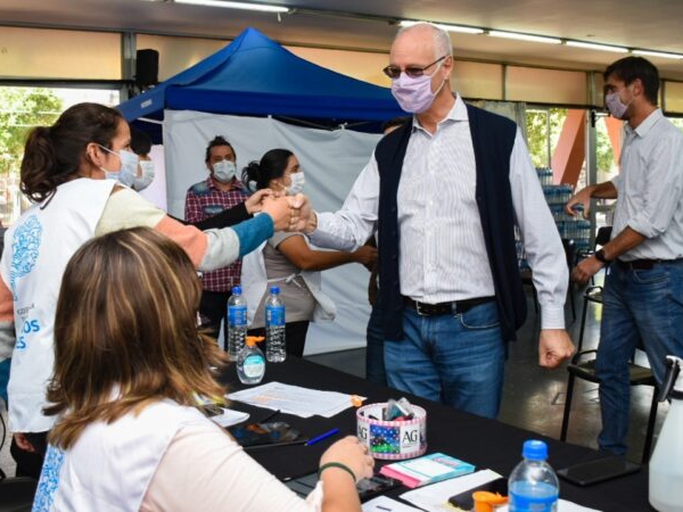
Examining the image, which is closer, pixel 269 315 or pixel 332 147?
pixel 269 315

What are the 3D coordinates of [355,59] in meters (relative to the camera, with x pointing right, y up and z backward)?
(0.19, 2.60, -10.94)

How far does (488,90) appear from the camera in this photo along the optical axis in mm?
12245

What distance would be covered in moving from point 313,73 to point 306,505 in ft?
16.2

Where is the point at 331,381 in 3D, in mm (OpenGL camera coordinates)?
(-28, -367, -2410)

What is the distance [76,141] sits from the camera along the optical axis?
210 cm

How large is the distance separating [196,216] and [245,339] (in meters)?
2.63

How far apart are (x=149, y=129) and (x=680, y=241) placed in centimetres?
477

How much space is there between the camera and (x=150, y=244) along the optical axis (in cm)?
121

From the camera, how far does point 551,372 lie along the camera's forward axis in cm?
559

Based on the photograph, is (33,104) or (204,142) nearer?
(204,142)

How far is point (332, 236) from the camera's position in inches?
98.3

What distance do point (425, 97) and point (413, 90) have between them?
39 mm

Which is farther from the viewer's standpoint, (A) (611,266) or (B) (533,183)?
(A) (611,266)

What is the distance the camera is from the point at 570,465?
1.61 metres

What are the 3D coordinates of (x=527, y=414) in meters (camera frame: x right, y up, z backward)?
(1.05, -0.89, -4.60)

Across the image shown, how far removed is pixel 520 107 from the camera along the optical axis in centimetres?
1236

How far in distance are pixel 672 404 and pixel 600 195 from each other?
110 inches

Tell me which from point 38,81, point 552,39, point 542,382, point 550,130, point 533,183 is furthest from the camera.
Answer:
point 550,130

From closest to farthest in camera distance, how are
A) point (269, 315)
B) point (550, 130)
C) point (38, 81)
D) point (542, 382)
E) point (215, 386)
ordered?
point (215, 386) → point (269, 315) → point (542, 382) → point (38, 81) → point (550, 130)

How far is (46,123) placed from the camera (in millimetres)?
9067

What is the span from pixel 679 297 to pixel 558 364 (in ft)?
4.36

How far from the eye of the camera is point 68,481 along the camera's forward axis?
46.3 inches
